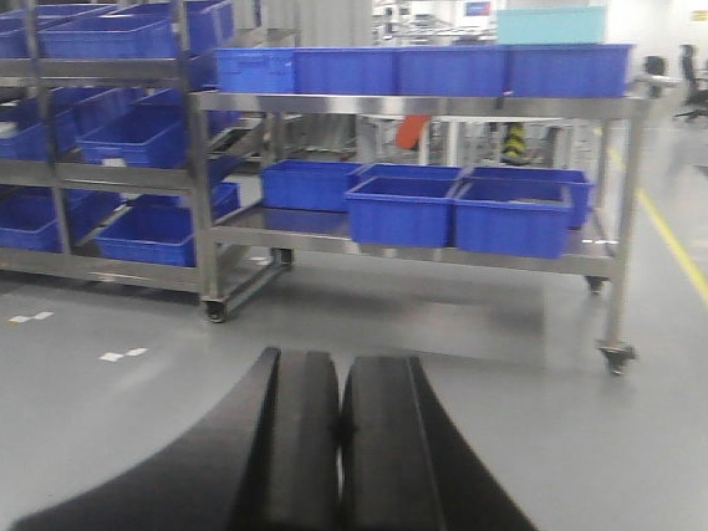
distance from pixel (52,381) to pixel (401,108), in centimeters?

140.6 cm

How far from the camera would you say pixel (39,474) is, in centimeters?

153.0 cm

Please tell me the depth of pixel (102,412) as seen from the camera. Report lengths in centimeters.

177.6 cm

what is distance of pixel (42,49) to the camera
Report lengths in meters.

2.274 m

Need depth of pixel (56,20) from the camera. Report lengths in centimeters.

235.3 cm

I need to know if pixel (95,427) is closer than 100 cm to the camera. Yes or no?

no

